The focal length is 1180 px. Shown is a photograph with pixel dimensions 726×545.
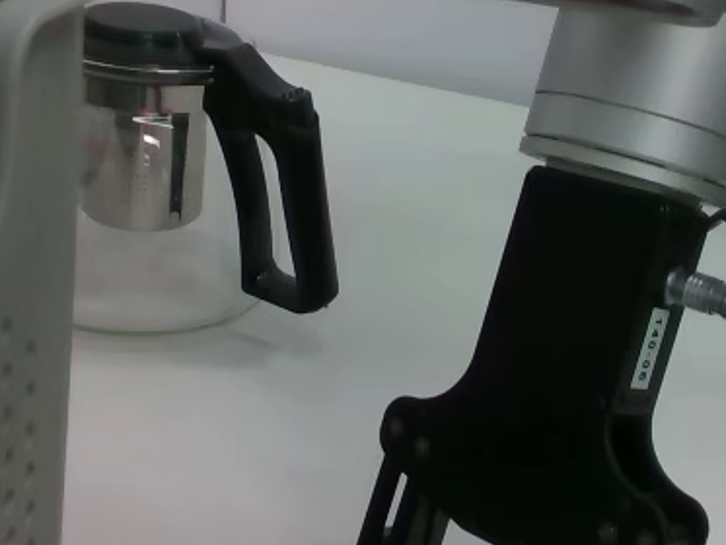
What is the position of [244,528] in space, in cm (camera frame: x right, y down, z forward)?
(-3.9, 8.5, 39.8)

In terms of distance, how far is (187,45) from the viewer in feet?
1.549

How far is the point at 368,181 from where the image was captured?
0.698m

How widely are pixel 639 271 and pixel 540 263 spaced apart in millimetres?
24

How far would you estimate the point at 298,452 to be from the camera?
44.1 centimetres

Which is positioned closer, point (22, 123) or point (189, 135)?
point (22, 123)

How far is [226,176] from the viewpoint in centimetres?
53.0

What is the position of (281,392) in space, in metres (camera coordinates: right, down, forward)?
(-0.033, 0.048, 0.478)

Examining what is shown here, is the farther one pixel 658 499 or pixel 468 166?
pixel 468 166

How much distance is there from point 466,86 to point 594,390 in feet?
2.138

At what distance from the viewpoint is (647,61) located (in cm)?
25.1

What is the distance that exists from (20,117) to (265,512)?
229 mm

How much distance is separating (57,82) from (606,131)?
11.4 centimetres

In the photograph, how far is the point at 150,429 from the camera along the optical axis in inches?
17.56

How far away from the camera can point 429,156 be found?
0.748 meters

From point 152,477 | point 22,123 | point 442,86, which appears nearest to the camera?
point 22,123

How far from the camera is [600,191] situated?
0.856 ft
